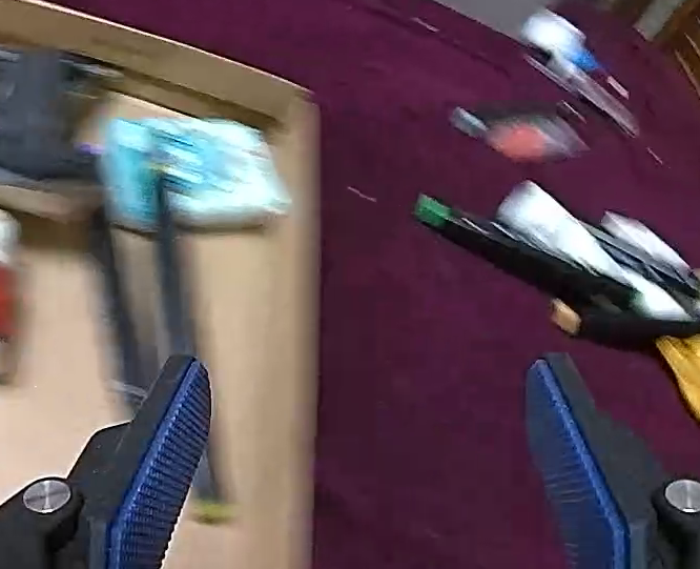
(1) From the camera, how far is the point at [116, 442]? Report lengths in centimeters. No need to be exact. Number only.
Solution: 9
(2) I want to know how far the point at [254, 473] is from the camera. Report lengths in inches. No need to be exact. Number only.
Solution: 9
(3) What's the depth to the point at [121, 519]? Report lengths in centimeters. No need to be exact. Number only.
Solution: 8
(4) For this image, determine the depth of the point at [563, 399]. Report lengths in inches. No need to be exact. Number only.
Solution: 4
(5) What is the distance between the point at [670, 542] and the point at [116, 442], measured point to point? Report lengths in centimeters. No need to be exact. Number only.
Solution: 8
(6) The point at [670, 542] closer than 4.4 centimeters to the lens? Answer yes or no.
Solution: No
